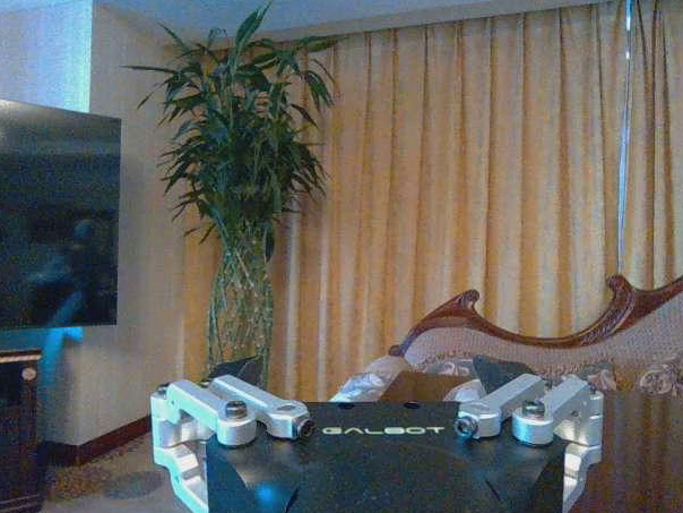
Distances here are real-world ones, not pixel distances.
Measured point to point, the spot at pixel (443,233) and the spot at pixel (630,145) are 1.0 m apart.
The range from the camera to the spot at pixel (422,144) is 2.5 m.
Relative to the camera, the spot at pixel (104,311) sits at a depth of 2.0 m.
A straight line from the spot at pixel (371,46) to the spot at pixel (70,67) would be 1.6 m long.
The spot at pixel (630,145) is at a depth of 2.2 m.
